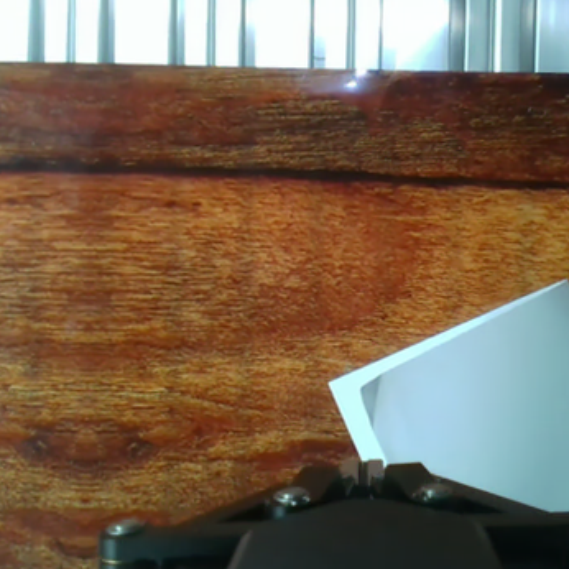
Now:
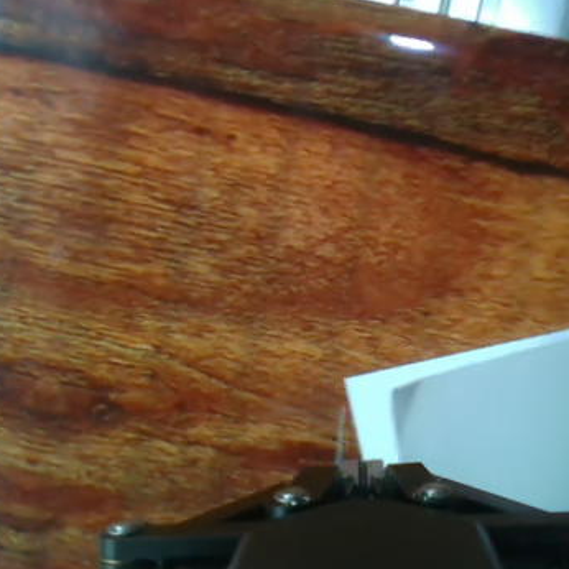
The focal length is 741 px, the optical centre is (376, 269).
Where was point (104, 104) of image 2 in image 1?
[86, 197]
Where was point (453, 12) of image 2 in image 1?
[358, 65]
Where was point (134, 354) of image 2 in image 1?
[151, 397]
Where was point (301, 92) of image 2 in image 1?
[247, 156]
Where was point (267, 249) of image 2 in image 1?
[244, 290]
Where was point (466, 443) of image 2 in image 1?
[436, 414]
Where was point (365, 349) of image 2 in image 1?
[340, 355]
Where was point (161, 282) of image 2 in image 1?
[163, 333]
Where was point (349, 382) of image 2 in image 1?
[331, 384]
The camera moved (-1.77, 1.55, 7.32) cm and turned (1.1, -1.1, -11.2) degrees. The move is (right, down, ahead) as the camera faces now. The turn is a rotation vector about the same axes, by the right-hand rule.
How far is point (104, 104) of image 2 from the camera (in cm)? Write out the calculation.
Match in image 1: (86, 197)
Lens distortion: small
With the camera's turn undone = (86, 197) rotated by (-1.1, 1.1, 11.2) degrees = (121, 159)
Disparity in y = 159 - 104 = 55 px
Pixels from centre = 159 - 269 = -110 px
Depth = (focal length * move down - pixels from centre * move ahead) / disparity = (741 * 1.55 - (-110) * 7.32) / 55 = (1148.55 - (-805.2)) / 55 = 1953.75 / 55 = 35.5 cm
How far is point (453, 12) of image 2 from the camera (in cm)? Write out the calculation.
Match in image 1: (358, 65)
Lens distortion: small
With the camera's turn undone = (358, 65) rotated by (-1.1, 1.1, 11.2) degrees = (411, 82)
Disparity in y = 82 - 12 = 70 px
Pixels from centre = 82 - 269 = -187 px
Depth = (focal length * move down - pixels from centre * move ahead) / disparity = (741 * 1.55 - (-187) * 7.32) / 70 = (1148.55 - (-1368.84)) / 70 = 2517.39 / 70 = 36.0 cm
